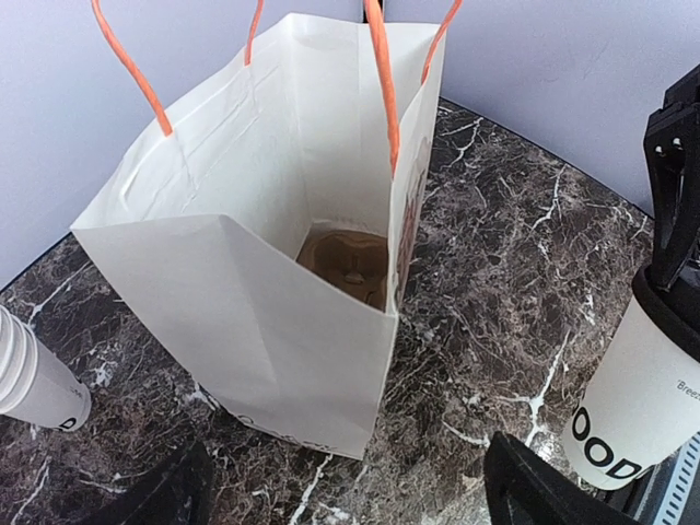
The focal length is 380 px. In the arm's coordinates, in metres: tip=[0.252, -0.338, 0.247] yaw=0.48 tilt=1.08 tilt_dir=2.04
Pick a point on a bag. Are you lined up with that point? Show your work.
Bag: at (276, 152)
Spot straight below the gripper: (344, 497)
Gap right in the picture ≈ -0.048 m
Gap up in the picture ≈ 0.209 m
Picture right, in the arm's axes = (cos(yaw), sin(yaw)) = (cos(0.48), sin(0.48)) = (0.887, 0.462)
Picture up, in the arm's axes = (-sin(yaw), cos(yaw)) = (-0.462, 0.887)
Move = gap right · picture right + gap up · picture up = -0.048 · (0.887, 0.462) + 0.209 · (-0.462, 0.887) = (-0.139, 0.163) m
New position = tip + move = (0.252, -0.338) + (-0.139, 0.163) = (0.113, -0.175) m
Length of the move = √((-0.139)² + 0.163²) = 0.214 m
Lined up (within 0.02 m)? 0.214 ≥ 0.02, so no
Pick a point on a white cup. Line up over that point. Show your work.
White cup: at (638, 412)
Spot straight below the gripper: (344, 497)
Gap right in the picture ≈ 0.137 m
Gap up in the picture ≈ 0.009 m
Picture right, in the arm's axes = (cos(yaw), sin(yaw)) = (cos(0.48), sin(0.48)) = (0.887, 0.462)
Picture up, in the arm's axes = (-sin(yaw), cos(yaw)) = (-0.462, 0.887)
Move = gap right · picture right + gap up · picture up = 0.137 · (0.887, 0.462) + 0.009 · (-0.462, 0.887) = (0.117, 0.071) m
New position = tip + move = (0.252, -0.338) + (0.117, 0.071) = (0.369, -0.267) m
Length of the move = √(0.117² + 0.071²) = 0.137 m
Lined up before moving (within 0.02 m)? 0.137 ≥ 0.02, so no
